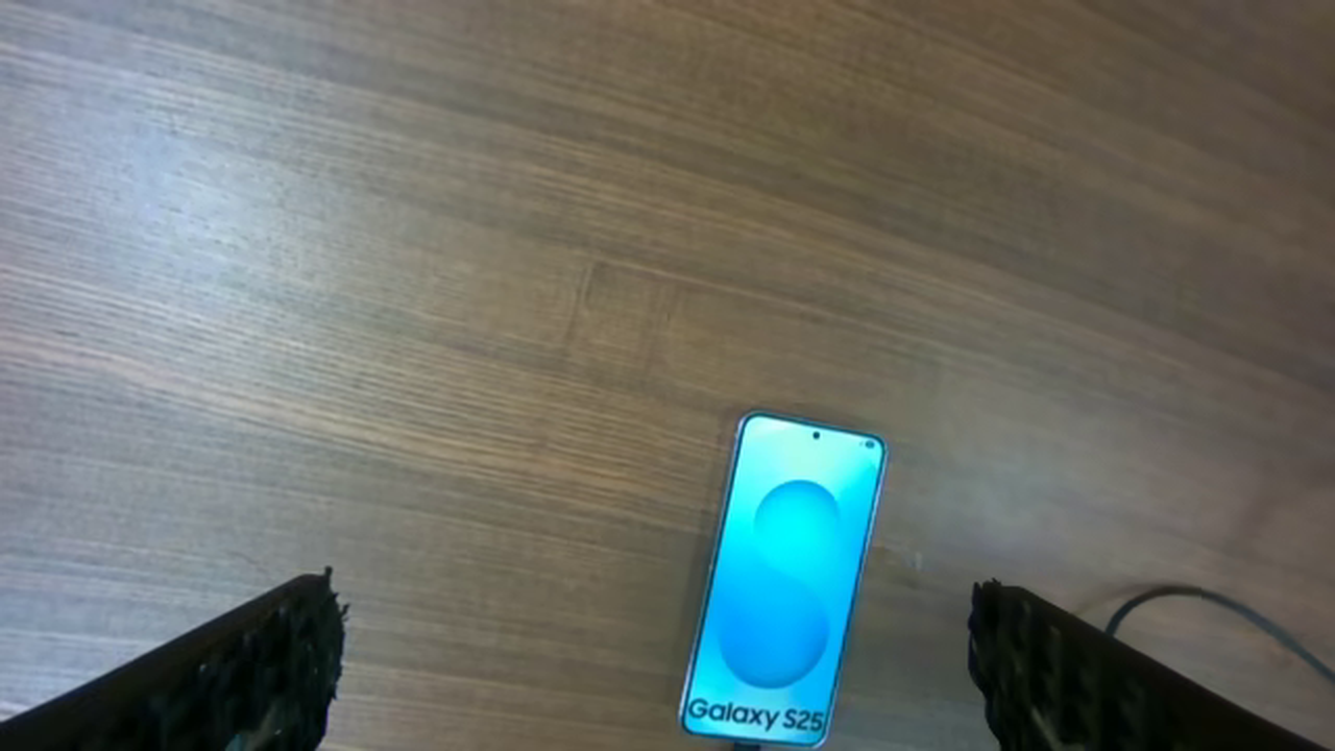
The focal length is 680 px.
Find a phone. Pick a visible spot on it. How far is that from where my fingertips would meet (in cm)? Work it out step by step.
Where the fingertips would meet: pixel (662, 616), depth ~ 9.5 cm
Phone: pixel (808, 466), depth ~ 30.1 cm
Ahead = object depth - fingertip depth = 30.1 - 9.5 = 20.6 cm
Right of the fingertips ~ 6.3 cm
Down from the fingertips ~ 0.6 cm
Total distance = sqrt(ahead**2 + right**2 + down**2) = sqrt(20.6**2 + 6.3**2 + 0.6**2) = 21.6 cm
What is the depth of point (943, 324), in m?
0.322
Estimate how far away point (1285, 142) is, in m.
0.356
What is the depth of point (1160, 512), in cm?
35.0
